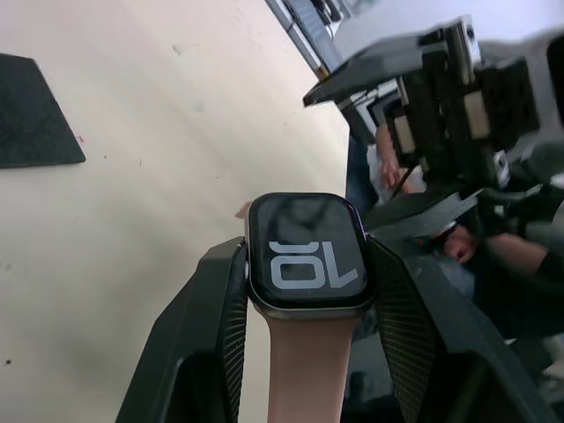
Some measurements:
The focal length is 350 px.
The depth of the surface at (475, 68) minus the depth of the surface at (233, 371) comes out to 2.6 in.
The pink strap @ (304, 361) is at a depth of 3.6 in.
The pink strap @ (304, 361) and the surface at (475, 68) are 5.0 in apart.
